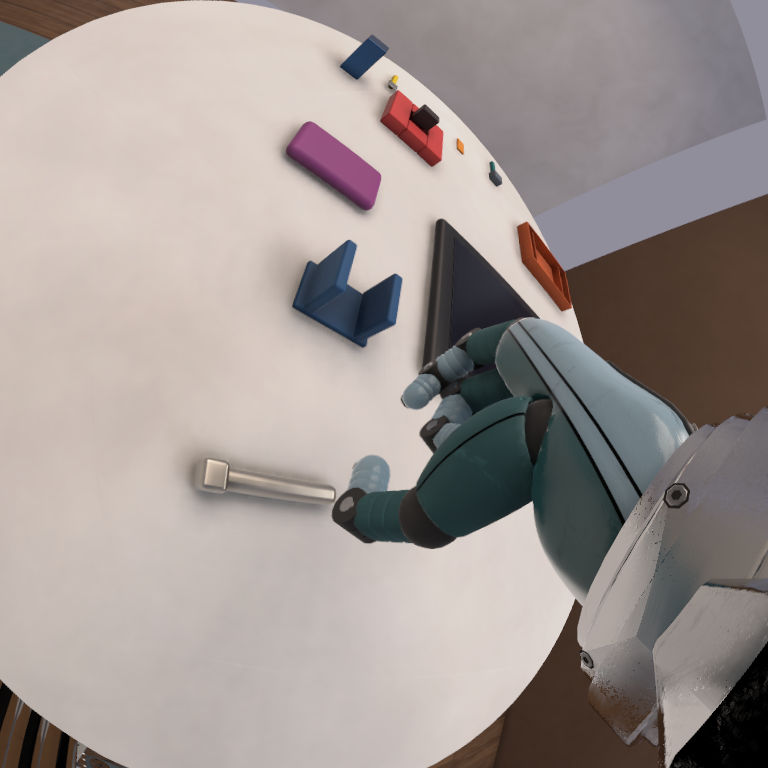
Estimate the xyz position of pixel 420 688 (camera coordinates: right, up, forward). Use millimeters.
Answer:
(27, -229, 214)

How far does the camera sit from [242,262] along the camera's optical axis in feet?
0.676

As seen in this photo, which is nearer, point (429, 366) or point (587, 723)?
point (429, 366)

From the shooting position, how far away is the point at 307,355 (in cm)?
22.5

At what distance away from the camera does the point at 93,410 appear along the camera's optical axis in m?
0.133

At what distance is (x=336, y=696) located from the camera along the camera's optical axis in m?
0.172

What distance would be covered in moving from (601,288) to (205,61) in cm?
237.5

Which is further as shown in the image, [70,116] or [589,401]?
[70,116]

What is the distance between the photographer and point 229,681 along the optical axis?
137mm

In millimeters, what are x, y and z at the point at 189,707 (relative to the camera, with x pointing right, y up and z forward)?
(-97, -161, 118)

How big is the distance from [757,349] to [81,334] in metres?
2.198

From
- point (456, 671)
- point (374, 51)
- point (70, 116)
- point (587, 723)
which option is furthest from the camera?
point (587, 723)

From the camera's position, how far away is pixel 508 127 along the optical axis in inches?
84.51

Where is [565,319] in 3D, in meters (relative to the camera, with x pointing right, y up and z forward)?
(0.332, 0.118, 0.620)

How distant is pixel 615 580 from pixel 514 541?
0.339 metres

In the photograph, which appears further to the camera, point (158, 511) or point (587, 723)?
point (587, 723)

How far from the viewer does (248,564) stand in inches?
6.57

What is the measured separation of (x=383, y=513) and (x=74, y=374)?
0.150 meters

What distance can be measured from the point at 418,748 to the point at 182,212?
1.369 feet

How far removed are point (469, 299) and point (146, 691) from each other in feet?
1.265

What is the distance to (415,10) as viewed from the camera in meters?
1.463

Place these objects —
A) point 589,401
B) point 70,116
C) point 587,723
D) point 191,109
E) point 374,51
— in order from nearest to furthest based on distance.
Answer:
point 589,401 → point 70,116 → point 191,109 → point 374,51 → point 587,723

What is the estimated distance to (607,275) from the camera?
2002 mm
